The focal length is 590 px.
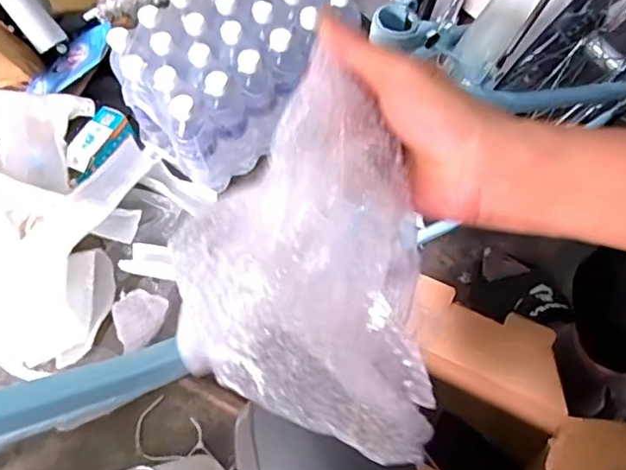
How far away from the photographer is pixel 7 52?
1045mm

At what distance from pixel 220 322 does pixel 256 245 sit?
39 millimetres

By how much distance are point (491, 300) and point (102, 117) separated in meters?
0.72

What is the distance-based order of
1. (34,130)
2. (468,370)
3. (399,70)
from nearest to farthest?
(399,70) < (468,370) < (34,130)

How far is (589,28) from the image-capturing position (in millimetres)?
726

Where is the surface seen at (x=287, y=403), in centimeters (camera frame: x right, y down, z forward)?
(-1.1, 7.4, 26.1)

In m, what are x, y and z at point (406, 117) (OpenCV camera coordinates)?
(0.051, -0.064, 0.318)

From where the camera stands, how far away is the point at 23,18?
3.466 feet

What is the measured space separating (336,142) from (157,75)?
2.074 feet

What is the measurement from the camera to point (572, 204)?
0.31 m

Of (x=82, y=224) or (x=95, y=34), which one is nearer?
(x=82, y=224)

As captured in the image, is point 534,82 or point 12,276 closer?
point 534,82

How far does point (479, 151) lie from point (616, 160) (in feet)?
0.24

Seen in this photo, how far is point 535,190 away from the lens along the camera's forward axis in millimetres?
310

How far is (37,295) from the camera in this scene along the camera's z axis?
0.88 meters

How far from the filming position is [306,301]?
27.0 cm

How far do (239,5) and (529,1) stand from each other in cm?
57.1

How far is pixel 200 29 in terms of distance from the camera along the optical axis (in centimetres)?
92.1

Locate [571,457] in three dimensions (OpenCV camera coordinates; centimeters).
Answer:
(25.6, 22.1, 57.6)

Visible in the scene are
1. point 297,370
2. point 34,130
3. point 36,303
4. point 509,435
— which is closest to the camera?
point 297,370

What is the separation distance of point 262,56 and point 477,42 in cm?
46.9

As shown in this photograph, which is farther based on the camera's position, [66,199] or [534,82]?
[66,199]

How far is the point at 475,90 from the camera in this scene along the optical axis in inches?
19.58
